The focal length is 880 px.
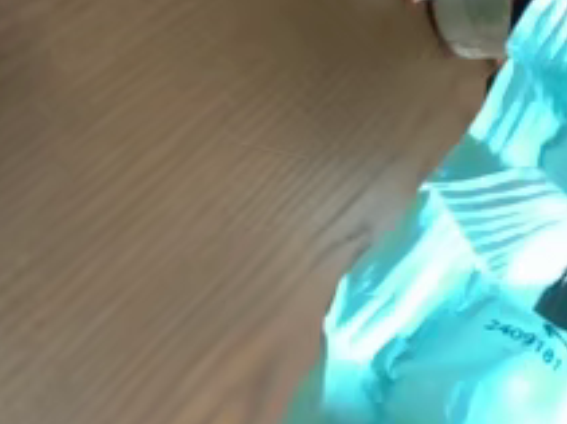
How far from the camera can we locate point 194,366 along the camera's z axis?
1.070ft

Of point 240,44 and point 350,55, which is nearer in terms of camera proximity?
point 240,44

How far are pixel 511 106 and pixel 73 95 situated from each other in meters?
0.211

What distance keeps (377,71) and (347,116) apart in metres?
0.039

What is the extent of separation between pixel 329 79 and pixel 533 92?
11.89 inches

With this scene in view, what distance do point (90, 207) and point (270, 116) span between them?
10.1 centimetres

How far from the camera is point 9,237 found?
0.267 metres

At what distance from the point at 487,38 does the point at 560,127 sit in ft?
1.287

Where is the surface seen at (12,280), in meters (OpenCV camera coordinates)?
(-0.078, 0.020, 0.268)

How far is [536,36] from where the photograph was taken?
106mm

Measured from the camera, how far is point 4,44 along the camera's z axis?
26.8 centimetres

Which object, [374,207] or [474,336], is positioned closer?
[474,336]

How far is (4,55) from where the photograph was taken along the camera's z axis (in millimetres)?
268

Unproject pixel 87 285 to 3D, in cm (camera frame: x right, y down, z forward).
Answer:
(-6.1, 2.3, 29.0)

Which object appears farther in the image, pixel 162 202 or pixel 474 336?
pixel 162 202

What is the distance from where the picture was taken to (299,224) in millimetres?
379

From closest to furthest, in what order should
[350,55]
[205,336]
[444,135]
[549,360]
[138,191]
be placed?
[549,360], [138,191], [205,336], [350,55], [444,135]

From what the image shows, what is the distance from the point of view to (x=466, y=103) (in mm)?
511

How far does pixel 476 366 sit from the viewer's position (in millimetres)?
80

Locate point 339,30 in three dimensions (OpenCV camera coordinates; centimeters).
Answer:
(2.8, -8.5, 40.9)

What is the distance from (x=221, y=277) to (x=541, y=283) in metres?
0.259

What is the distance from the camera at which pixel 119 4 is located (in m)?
0.303

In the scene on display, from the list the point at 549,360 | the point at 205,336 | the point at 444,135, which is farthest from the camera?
the point at 444,135
